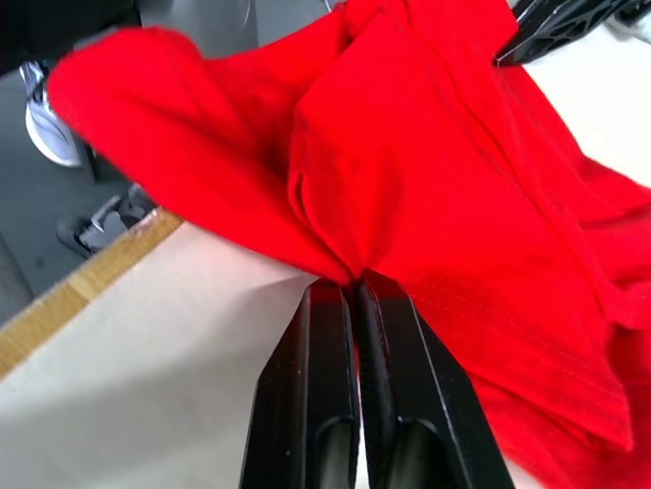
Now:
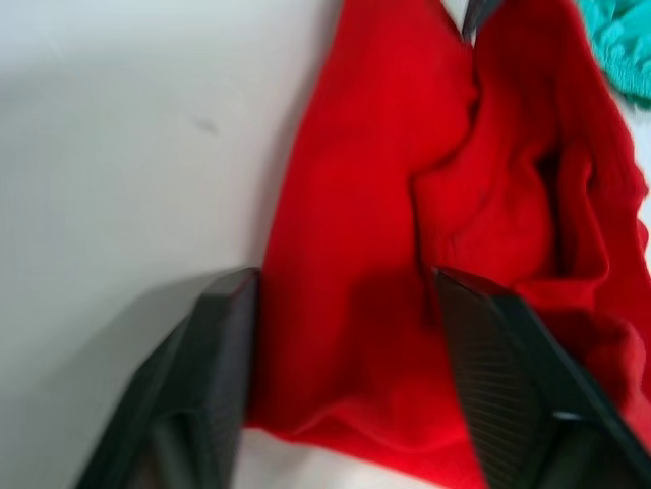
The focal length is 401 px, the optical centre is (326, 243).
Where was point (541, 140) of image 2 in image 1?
out of view
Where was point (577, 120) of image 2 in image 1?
out of view
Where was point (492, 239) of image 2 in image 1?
out of view
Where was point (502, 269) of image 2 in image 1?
out of view
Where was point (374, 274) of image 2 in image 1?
out of view
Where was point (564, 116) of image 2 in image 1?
out of view
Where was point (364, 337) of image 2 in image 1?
out of view
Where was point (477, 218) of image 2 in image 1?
out of view
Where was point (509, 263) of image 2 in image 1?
out of view
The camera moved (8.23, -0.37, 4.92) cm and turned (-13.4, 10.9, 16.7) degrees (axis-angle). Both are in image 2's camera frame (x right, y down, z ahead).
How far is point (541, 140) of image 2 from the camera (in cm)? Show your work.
In image 1: out of view, so can't triangulate
Depth ≈ 15.5 cm
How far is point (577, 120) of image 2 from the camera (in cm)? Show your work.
In image 1: out of view, so can't triangulate
Depth ≈ 14.7 cm
